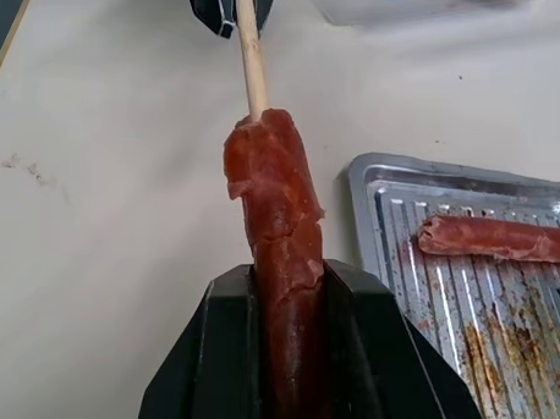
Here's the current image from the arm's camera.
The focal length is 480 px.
Identify whichever of the spot at pixel (254, 71) and the spot at pixel (254, 221) lies farther from the camera. spot at pixel (254, 71)
Work out how far the spot at pixel (254, 71) is from the spot at pixel (93, 270). In m, please. Number only. 0.119
Any idea how far the spot at pixel (254, 221) is from the spot at pixel (33, 379) (m)? Number only. 0.125
From the camera, how far is the spot at pixel (142, 178) (m)? Number only. 0.228
how far away is the spot at pixel (116, 349) from the camera in this shot
In m, please. Number only. 0.180
Along the viewing direction, how far away is the spot at pixel (33, 379) (m)? Number only. 0.165
Guess how far the spot at pixel (93, 270) is from the lens. In m, please. Number only. 0.196
